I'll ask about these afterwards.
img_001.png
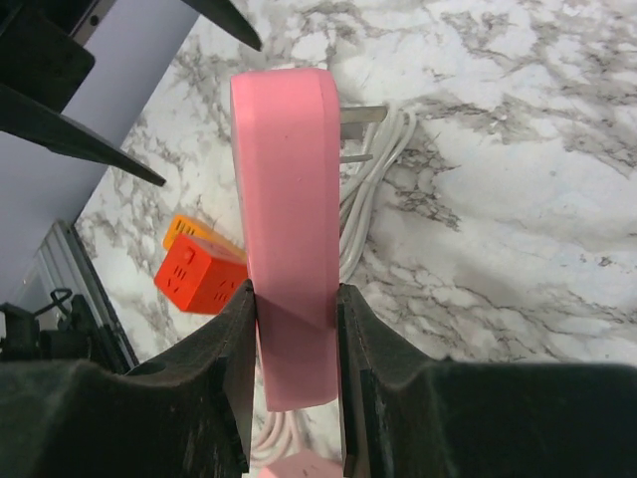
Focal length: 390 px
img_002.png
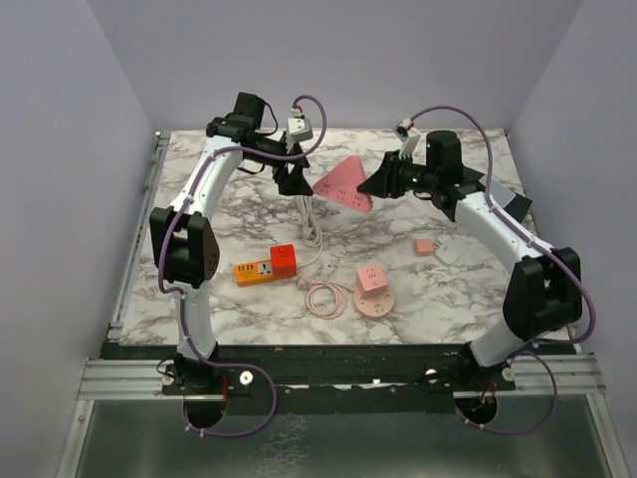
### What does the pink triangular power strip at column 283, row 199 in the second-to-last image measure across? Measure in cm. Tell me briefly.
My estimate is 3.1 centimeters.

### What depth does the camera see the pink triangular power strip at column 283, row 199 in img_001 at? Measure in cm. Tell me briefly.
Its depth is about 11.9 centimeters.

